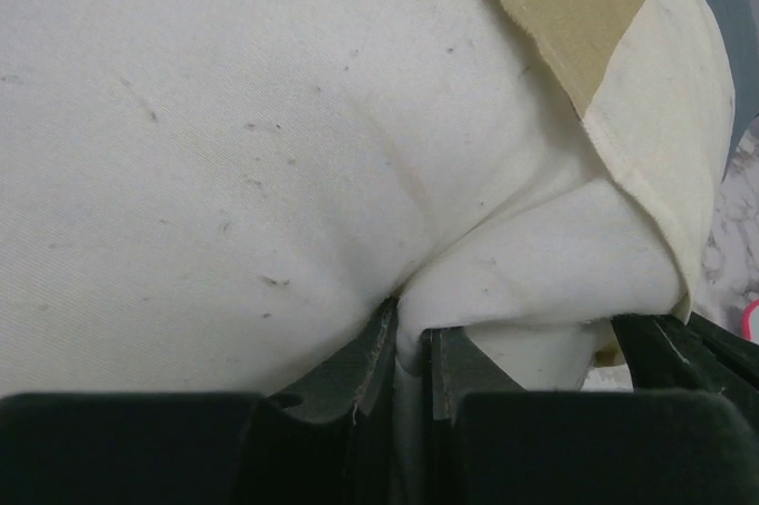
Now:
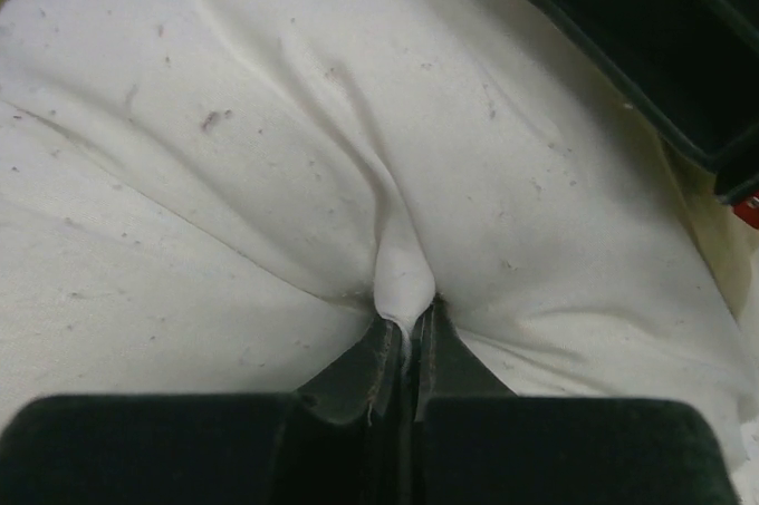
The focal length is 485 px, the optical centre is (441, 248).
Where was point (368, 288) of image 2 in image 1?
moved
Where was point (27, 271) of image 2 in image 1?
out of view
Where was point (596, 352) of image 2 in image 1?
out of view
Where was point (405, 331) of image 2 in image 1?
on the gripper
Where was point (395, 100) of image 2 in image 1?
out of view
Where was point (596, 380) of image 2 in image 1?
out of view
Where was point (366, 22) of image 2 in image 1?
out of view
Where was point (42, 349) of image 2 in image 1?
out of view
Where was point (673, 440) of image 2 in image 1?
on the gripper
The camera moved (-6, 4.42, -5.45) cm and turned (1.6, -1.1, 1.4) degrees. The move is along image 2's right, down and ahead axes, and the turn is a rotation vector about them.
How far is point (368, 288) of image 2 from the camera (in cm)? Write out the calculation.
In image 1: it moved, so can't triangulate
Estimated depth ≈ 13.0 cm
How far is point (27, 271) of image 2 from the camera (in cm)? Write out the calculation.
In image 1: out of view, so can't triangulate
Estimated depth ≈ 11.0 cm
